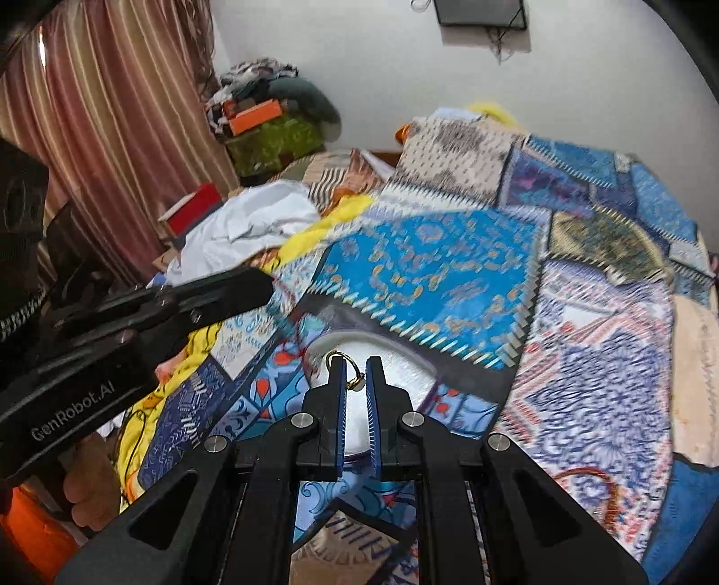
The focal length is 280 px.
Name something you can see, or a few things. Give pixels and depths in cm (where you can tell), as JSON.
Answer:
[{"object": "gold ring", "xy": [359, 382]}, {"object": "orange-red bangle", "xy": [597, 491]}, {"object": "red string", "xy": [302, 352]}, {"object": "white round dish", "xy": [404, 374], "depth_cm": 18.6}, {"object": "curtain", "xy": [112, 135]}]

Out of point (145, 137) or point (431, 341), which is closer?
point (431, 341)

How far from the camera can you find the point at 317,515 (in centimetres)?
14.1

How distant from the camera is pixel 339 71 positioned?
1169 mm

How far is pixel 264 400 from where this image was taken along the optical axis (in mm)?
218

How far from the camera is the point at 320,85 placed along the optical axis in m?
1.286

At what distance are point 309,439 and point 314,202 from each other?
88.8 centimetres

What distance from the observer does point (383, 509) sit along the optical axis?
0.129 meters

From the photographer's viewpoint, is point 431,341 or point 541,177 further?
point 541,177

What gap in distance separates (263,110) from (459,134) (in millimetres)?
1133

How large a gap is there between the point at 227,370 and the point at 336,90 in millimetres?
1618

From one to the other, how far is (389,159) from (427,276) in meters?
0.762

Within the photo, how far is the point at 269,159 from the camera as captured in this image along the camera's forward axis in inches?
52.71

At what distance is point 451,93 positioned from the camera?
1009mm

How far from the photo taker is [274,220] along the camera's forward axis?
2.386 ft

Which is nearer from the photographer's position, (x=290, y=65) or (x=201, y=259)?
(x=201, y=259)

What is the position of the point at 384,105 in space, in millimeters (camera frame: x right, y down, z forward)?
(184, -1039, 1234)

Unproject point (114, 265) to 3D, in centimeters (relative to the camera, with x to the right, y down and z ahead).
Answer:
(-138.1, -18.7, 118.2)
